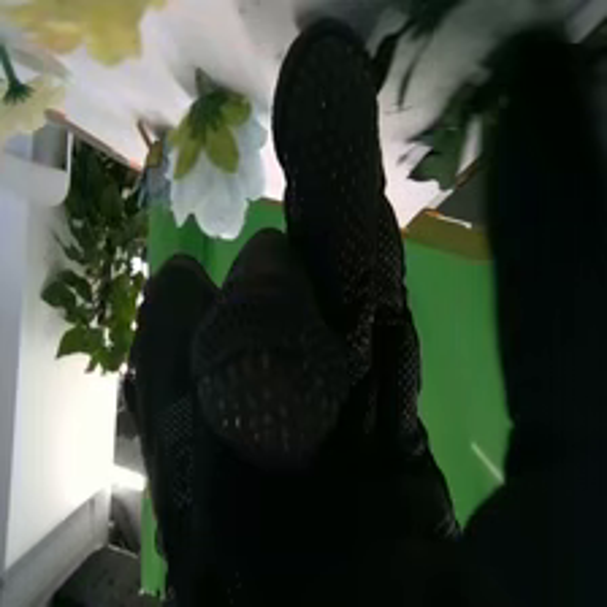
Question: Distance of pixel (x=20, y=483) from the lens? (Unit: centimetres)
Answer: 220

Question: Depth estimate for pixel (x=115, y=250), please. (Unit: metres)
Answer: 2.42

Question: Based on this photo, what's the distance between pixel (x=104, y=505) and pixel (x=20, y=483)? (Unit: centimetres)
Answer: 97

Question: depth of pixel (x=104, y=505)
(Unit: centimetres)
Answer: 307

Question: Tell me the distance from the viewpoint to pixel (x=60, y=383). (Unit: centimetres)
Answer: 245

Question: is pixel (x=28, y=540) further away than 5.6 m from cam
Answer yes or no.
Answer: no

